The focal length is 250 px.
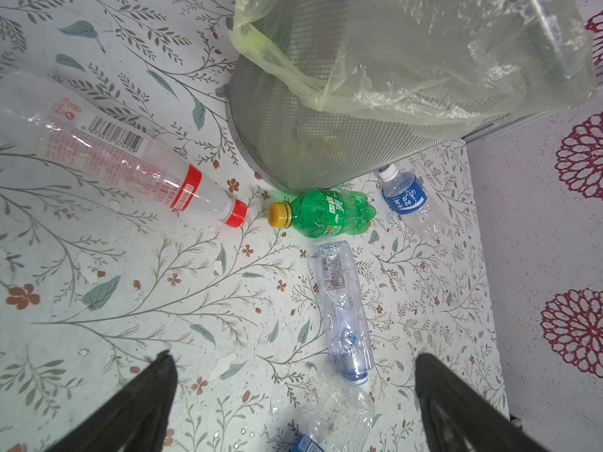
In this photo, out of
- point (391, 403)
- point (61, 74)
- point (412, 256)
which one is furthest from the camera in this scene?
point (412, 256)

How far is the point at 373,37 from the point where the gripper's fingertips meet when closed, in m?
0.162

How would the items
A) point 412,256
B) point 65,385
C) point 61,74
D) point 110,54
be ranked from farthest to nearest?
point 412,256 > point 110,54 > point 61,74 > point 65,385

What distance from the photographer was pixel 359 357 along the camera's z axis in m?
0.326

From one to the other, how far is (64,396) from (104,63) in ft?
0.970

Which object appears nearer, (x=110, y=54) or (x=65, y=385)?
(x=65, y=385)

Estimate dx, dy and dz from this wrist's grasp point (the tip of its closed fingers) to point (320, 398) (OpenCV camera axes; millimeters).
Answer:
(23, 158, 231)

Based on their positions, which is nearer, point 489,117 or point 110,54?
point 489,117

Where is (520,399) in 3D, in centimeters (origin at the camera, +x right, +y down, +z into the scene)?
(54.7, 40.3, 63.0)

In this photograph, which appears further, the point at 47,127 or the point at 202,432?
the point at 202,432

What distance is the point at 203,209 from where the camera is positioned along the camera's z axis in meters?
0.257

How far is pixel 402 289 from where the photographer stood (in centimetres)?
45.4

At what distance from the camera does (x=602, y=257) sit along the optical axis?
0.549m

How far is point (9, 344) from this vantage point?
19.3 centimetres

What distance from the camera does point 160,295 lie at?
253mm

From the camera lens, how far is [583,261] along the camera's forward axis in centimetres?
56.9

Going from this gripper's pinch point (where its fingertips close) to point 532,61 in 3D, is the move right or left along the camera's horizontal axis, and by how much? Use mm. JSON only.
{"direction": "right", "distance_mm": 119}

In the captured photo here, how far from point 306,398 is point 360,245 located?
21.9cm

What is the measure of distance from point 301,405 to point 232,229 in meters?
0.218

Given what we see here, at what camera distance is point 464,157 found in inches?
27.83

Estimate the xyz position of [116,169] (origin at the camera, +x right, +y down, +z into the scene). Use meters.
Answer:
(-0.149, -0.043, 0.204)

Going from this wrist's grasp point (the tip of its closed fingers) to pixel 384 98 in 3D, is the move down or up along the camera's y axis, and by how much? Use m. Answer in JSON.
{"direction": "up", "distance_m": 0.130}

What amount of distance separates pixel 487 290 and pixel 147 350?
2.369 feet

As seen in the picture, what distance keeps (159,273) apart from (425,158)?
0.577m

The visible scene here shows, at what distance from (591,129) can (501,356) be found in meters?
0.554

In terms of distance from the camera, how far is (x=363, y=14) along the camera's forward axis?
136 mm

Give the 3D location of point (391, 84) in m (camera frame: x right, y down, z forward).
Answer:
(0.058, -0.085, 0.161)
